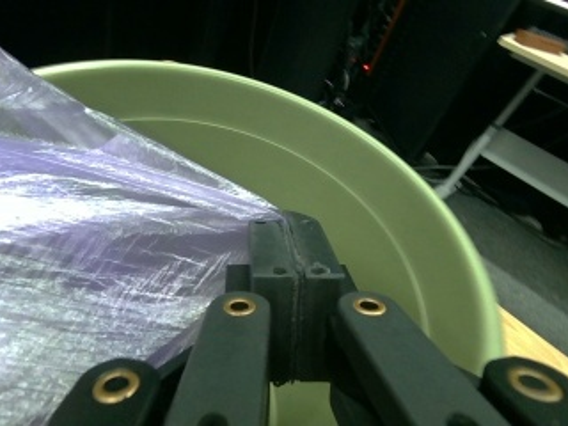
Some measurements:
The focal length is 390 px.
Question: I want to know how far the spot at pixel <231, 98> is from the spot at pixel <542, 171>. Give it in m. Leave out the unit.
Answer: 1.88

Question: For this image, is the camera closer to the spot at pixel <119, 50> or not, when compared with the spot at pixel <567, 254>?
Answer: yes

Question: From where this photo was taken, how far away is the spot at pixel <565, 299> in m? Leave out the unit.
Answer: 1.65

